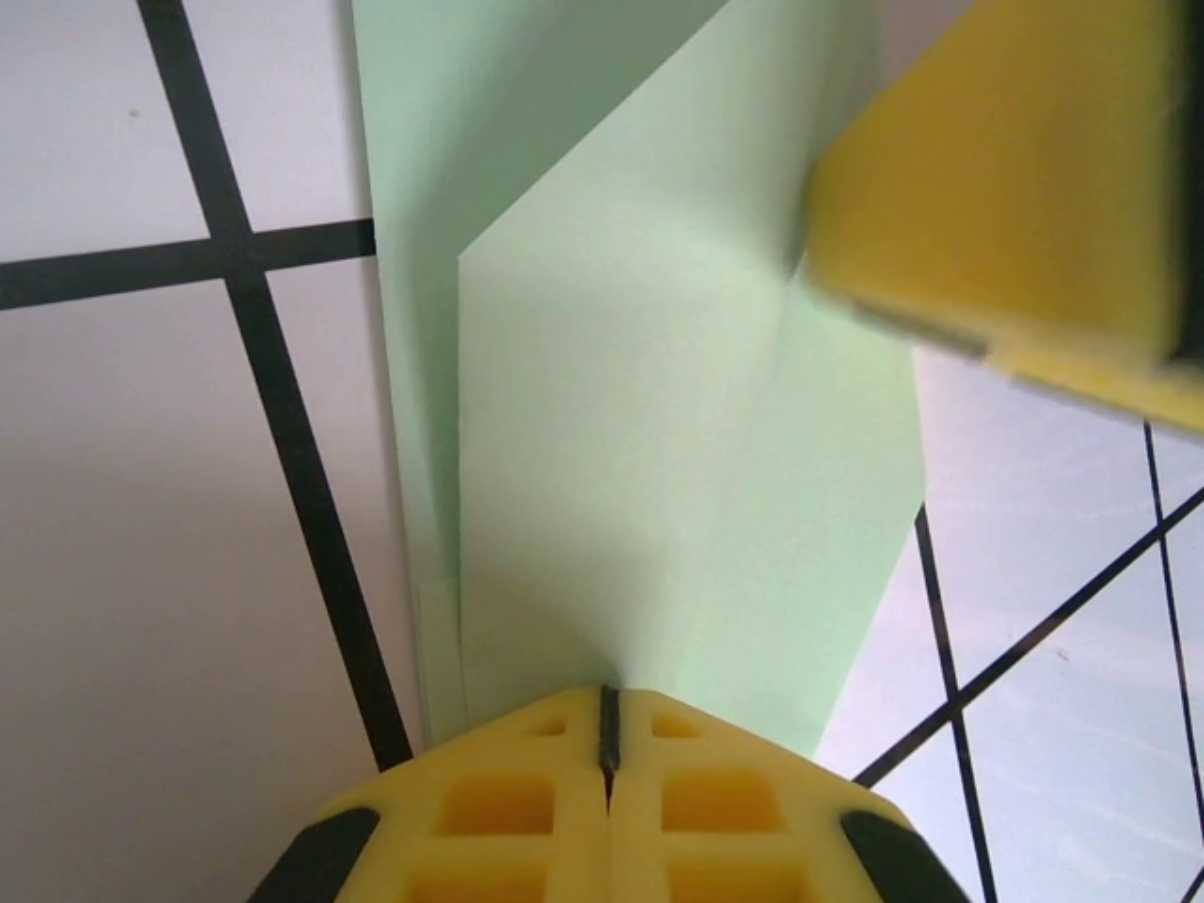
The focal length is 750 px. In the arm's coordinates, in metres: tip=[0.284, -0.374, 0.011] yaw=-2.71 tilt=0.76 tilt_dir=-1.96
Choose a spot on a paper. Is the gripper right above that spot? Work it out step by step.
Paper: at (640, 471)
Where the gripper would land: (593, 719)
Error right in the image ~ 0.005 m
Error up in the image ~ 0.032 m
Image right, in the arm's axes = (cos(yaw), sin(yaw)) = (cos(-2.71), sin(-2.71)) = (-0.908, -0.418)
Image up, in the arm's axes = (-sin(yaw), cos(yaw)) = (0.418, -0.908)
Move = error right * image right + error up * image up = 0.005 * (-0.908, -0.418) + 0.032 * (0.418, -0.908) = (0.009, -0.031) m
Goal = tip + move = (0.284, -0.374) + (0.009, -0.031) = (0.293, -0.405) m
Length of the move = sqrt(0.009**2 + (-0.031)**2) = 0.032 m
Lined up (within 0.02 m)? 0.032 >= 0.02, so no
